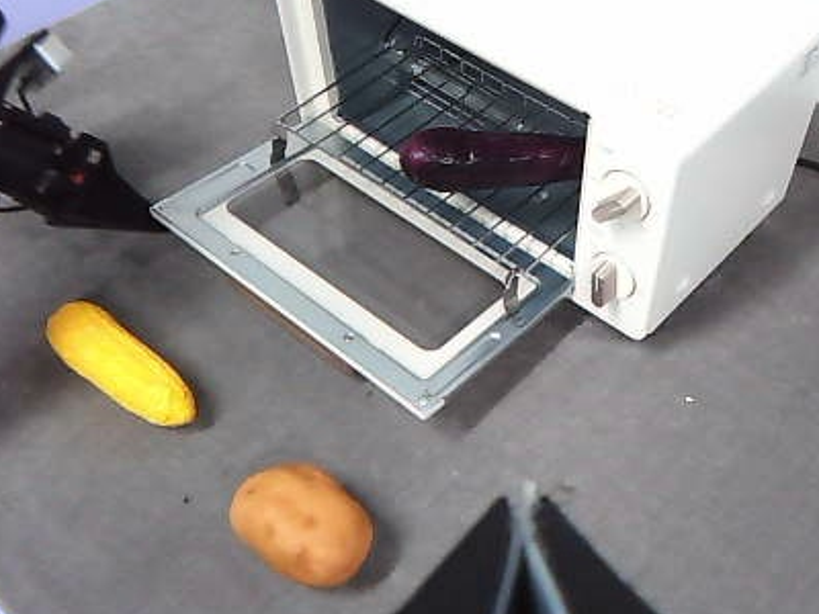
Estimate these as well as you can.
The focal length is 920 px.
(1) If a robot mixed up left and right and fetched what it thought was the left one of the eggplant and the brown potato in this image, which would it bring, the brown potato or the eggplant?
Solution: The eggplant.
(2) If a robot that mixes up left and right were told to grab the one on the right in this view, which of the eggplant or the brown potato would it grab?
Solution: The brown potato.
